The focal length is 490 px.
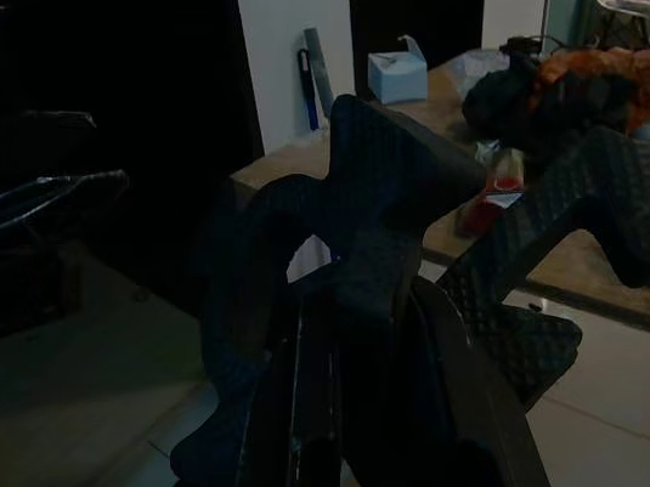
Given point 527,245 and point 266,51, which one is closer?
point 527,245

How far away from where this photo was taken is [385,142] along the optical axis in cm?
10.2

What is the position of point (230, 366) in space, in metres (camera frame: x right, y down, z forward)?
(-0.024, 0.031, 0.127)

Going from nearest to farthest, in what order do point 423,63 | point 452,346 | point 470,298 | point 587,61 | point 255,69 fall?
1. point 452,346
2. point 470,298
3. point 587,61
4. point 423,63
5. point 255,69

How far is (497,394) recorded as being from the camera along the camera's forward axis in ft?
0.244

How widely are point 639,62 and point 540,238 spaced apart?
1.467ft

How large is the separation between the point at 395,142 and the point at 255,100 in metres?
0.902

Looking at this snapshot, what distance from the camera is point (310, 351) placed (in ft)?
0.260

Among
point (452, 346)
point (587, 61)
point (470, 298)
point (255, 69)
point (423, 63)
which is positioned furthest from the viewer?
point (255, 69)

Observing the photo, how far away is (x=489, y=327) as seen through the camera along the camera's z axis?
0.349ft

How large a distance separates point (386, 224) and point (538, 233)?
0.120ft

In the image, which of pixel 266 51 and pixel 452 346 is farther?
pixel 266 51

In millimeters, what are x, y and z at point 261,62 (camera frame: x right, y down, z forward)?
(-121, -349, 938)

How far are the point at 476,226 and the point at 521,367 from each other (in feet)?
0.929

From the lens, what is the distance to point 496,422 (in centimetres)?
7.0

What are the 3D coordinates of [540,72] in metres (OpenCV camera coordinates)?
(0.206, -0.164, 0.463)

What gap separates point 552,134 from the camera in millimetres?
436

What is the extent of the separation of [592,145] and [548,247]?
0.090ft

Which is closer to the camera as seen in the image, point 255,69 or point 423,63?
point 423,63

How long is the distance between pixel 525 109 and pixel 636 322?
0.242 meters

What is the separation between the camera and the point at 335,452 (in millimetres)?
67

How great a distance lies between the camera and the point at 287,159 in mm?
547

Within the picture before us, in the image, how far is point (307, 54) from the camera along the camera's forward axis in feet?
3.333
